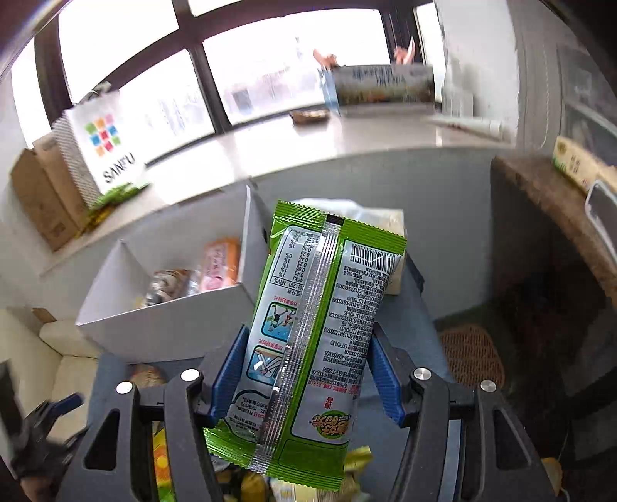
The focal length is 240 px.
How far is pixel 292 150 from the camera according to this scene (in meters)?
0.406

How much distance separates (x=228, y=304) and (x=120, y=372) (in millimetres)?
288

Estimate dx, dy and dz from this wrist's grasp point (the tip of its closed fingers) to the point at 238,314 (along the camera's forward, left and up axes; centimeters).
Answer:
(12.3, 7.3, -1.6)

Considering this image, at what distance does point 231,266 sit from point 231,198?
0.395 feet

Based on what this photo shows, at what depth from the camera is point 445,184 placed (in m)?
0.383

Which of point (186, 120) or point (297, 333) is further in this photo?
point (186, 120)

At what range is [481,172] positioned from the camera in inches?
14.17

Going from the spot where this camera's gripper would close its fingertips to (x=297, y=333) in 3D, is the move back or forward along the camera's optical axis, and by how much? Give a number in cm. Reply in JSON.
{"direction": "back", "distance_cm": 2.1}

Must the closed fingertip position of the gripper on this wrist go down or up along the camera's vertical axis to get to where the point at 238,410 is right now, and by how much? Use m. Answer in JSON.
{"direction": "down", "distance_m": 0.032}

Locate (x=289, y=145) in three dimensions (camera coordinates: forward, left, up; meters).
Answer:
(0.434, 0.029, 0.246)

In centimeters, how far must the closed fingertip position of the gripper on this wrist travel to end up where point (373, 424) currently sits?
15.9

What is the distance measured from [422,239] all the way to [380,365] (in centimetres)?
46.2

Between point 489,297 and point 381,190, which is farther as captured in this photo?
point 489,297

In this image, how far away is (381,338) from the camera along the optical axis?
0.332ft

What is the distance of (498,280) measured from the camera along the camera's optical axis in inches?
25.03

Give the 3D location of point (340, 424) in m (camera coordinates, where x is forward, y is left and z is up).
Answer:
(0.092, -0.017, -0.073)

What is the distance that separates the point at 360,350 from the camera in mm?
104

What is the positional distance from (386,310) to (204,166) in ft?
1.585

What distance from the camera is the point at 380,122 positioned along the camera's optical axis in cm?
45.2

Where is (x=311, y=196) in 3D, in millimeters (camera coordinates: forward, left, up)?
(396, -12, 121)

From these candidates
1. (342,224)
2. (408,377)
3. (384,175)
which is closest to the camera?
(408,377)

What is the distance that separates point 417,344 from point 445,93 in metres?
0.597

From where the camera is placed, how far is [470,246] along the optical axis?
504mm

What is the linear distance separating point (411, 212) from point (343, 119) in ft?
0.998

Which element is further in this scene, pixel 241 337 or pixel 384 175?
pixel 384 175

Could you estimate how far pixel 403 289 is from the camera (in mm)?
304

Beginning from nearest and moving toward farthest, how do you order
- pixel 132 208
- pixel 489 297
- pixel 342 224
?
1. pixel 342 224
2. pixel 132 208
3. pixel 489 297
